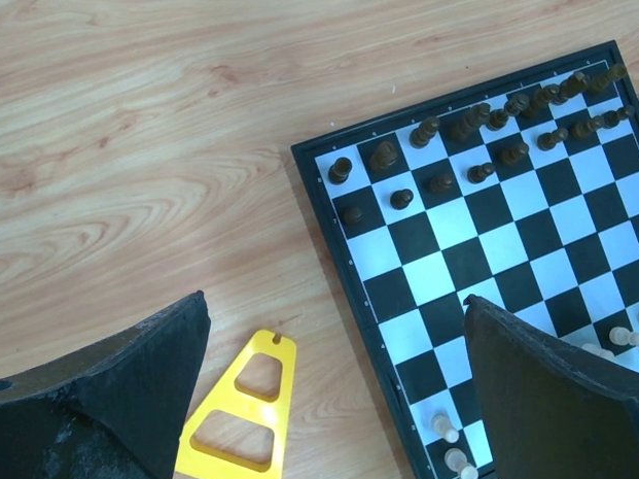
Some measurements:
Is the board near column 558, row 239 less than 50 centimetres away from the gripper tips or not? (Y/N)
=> Y
